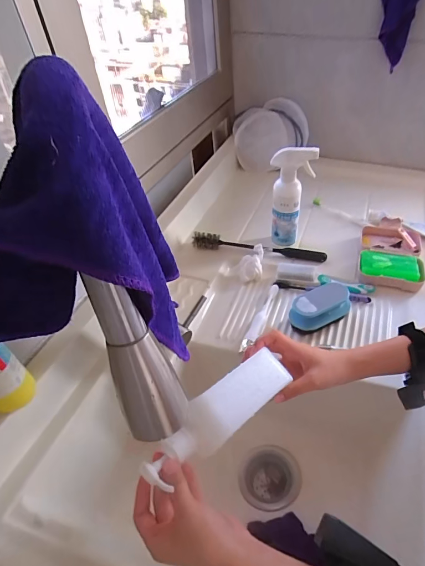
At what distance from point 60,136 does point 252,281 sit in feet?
1.72

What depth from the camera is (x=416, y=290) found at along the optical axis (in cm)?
62.0

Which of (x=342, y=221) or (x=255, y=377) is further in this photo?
(x=342, y=221)

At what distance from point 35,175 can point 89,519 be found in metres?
0.56

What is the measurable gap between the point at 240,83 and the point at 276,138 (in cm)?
16.8

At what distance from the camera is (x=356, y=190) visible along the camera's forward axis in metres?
0.88

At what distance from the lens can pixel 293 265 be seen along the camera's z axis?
2.220ft

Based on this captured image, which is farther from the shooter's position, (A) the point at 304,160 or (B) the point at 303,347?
(A) the point at 304,160

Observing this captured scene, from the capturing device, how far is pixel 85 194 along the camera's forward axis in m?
0.20

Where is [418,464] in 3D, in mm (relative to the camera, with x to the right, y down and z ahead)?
(277, 244, 423)

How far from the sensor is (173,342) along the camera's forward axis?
1.001 feet

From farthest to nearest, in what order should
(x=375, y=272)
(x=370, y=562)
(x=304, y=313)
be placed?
(x=375, y=272) > (x=304, y=313) > (x=370, y=562)

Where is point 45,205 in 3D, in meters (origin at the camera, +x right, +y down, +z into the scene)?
(-0.086, -0.039, 0.196)

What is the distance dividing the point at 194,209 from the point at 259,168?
29.4 centimetres

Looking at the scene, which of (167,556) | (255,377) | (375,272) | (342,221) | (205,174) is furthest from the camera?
(205,174)

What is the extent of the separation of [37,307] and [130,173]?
13.4cm

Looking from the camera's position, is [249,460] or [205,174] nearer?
[249,460]

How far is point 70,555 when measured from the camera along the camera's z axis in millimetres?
382

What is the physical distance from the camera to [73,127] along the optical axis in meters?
0.20

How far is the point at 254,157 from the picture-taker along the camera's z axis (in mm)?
1013

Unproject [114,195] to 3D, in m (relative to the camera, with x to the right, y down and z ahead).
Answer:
(-0.057, -0.052, 0.223)

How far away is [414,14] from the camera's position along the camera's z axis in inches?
29.95

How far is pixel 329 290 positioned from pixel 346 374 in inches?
8.52
